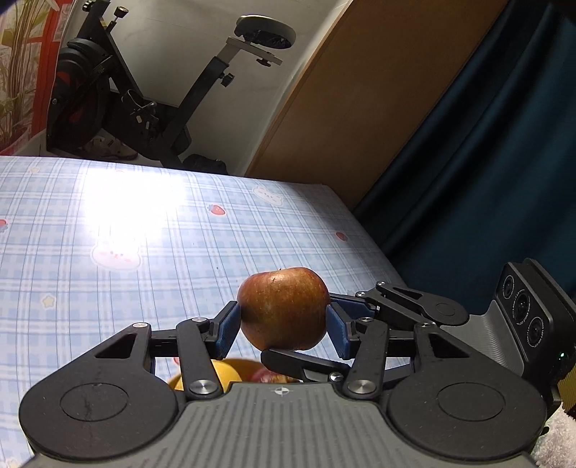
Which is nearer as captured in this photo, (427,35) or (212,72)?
(427,35)

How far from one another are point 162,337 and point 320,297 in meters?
0.09

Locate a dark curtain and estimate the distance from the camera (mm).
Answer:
(486, 180), 455 mm

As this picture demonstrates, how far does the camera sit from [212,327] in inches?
4.08

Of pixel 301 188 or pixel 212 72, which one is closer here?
pixel 301 188

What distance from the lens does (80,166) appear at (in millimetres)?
334

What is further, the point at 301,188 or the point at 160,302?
the point at 301,188

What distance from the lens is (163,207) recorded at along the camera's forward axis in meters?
0.37

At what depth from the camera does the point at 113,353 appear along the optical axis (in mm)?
73

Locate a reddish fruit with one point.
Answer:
(274, 376)

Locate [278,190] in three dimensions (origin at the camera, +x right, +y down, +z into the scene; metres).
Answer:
(-0.012, -0.112, 0.563)

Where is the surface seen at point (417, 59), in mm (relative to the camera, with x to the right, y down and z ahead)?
(324, -443, 475)

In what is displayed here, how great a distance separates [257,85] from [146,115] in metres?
0.62

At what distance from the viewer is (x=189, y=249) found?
345mm

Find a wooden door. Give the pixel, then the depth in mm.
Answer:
(378, 108), 572 mm

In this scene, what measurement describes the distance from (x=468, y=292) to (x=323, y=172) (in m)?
0.48

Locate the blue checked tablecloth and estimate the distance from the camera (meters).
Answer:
(126, 252), 0.289 meters

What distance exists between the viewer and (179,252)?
333 mm

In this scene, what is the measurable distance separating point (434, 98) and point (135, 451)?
2.543ft

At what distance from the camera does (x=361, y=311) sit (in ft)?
0.63

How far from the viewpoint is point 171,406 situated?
0.05 m
